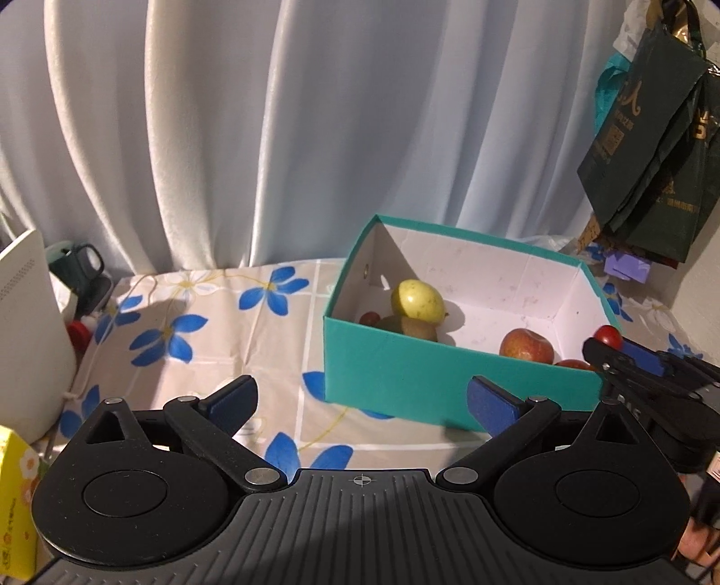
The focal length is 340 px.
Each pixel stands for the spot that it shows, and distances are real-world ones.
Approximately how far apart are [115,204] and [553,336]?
63.8cm

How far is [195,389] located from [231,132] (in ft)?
0.99

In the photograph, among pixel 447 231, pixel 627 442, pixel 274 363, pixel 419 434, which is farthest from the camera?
pixel 447 231

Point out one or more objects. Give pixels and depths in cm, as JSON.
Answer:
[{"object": "flowered tablecloth", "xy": [202, 324], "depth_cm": 38.5}, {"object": "red apple", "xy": [526, 344], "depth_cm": 32.3}]

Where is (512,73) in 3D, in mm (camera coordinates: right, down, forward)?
(233, -342, 393)

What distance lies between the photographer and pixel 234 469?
0.203ft

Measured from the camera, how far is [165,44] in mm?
245

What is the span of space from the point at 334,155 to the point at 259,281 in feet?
0.67

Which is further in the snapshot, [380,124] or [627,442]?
[380,124]

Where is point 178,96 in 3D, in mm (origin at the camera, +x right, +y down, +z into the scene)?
(-210, -232, 295)

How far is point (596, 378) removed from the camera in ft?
0.72

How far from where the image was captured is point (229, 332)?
0.38 m

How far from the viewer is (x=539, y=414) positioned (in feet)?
0.28

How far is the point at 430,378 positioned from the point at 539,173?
0.46 metres

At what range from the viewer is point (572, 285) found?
39.2cm

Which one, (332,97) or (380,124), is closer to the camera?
(332,97)

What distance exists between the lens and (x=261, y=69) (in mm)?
318

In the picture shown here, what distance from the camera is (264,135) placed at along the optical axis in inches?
14.17
